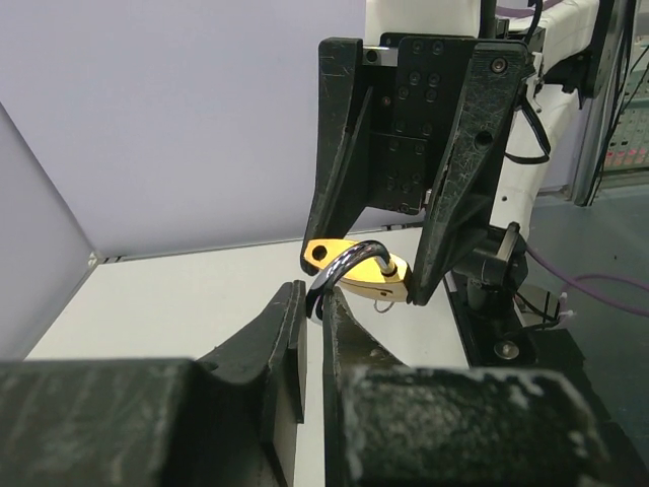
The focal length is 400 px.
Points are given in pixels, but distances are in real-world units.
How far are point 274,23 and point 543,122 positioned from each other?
1.401 ft

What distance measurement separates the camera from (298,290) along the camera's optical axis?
0.132 m

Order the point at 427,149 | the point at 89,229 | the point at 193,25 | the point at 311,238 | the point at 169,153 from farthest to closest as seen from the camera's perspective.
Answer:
the point at 89,229
the point at 169,153
the point at 193,25
the point at 427,149
the point at 311,238

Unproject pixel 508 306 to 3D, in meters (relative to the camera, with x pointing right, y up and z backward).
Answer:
(0.250, -0.083, -0.549)

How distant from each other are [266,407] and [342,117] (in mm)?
183

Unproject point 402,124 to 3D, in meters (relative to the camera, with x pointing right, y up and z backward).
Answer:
(0.041, 0.070, -0.224)

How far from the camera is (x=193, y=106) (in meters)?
0.703

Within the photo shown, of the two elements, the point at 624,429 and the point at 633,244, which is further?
the point at 633,244

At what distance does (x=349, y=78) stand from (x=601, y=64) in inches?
16.68

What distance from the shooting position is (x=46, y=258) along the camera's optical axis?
0.766 meters

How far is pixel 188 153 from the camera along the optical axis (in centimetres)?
75.7

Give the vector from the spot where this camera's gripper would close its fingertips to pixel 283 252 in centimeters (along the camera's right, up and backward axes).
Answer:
(-8.5, 0.7, -63.7)

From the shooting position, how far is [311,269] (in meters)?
0.187

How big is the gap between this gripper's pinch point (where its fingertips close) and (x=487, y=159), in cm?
10.8

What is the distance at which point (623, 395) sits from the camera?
0.449 metres

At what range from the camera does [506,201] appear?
480 millimetres

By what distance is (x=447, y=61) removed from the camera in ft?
0.651

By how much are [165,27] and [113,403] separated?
0.740 m

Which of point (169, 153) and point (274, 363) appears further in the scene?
point (169, 153)

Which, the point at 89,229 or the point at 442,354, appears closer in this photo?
the point at 442,354

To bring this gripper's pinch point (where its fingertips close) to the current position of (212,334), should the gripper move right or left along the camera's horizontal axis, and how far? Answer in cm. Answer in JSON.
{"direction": "left", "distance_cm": 18.1}

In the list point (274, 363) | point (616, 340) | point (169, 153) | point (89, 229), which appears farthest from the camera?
point (89, 229)

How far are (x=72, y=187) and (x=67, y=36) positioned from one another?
293 millimetres

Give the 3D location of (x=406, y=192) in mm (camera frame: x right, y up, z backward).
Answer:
(48, 34, -245)

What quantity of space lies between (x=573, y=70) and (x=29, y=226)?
2.986ft

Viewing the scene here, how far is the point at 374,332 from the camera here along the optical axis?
1.913ft

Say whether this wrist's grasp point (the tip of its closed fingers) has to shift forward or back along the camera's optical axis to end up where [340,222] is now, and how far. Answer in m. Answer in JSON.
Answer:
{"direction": "forward", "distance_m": 0.070}
